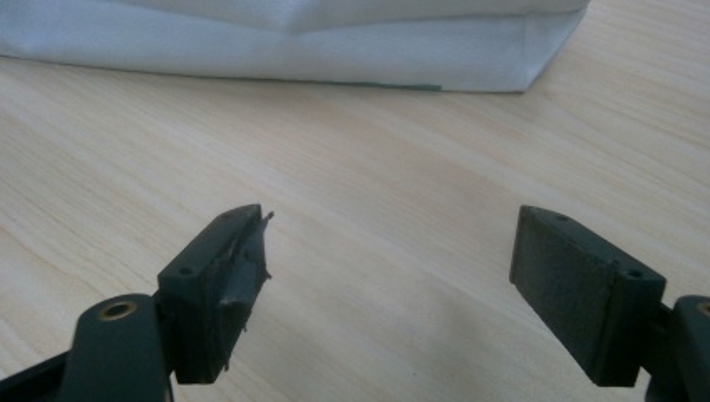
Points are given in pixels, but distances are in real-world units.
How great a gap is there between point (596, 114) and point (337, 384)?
0.167 meters

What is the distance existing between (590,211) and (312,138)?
123 millimetres

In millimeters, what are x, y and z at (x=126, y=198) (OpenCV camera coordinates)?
(-98, -1, 155)

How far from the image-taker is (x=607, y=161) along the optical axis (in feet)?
0.525

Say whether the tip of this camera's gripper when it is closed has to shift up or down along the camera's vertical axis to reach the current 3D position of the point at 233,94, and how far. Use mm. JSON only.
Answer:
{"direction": "up", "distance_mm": 60}

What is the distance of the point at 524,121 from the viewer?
17.2 cm

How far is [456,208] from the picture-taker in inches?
5.91

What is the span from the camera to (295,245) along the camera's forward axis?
0.145m

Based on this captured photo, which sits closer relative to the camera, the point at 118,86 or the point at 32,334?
the point at 32,334

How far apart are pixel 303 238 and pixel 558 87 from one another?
146 mm

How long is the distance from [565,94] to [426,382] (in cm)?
15.0

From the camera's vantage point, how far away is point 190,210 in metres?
0.152

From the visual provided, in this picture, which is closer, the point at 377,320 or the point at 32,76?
the point at 377,320

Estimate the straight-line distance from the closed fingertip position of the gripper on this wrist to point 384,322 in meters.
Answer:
0.042

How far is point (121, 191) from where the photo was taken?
15.6 cm

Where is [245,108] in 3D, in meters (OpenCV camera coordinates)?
(-0.054, -0.045, 0.179)

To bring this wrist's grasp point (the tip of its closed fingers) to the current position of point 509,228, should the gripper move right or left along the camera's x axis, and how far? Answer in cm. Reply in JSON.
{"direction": "right", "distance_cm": 5.4}

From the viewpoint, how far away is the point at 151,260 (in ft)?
0.469

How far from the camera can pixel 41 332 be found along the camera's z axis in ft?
0.436

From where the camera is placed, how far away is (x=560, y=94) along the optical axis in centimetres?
17.9

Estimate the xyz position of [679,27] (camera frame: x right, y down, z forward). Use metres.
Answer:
(0.180, -0.096, 0.201)

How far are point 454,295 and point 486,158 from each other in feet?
0.211

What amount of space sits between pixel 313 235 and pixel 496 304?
73 millimetres

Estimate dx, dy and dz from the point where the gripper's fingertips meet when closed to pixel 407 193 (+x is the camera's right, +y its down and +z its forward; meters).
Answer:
(0.014, -0.010, 0.041)
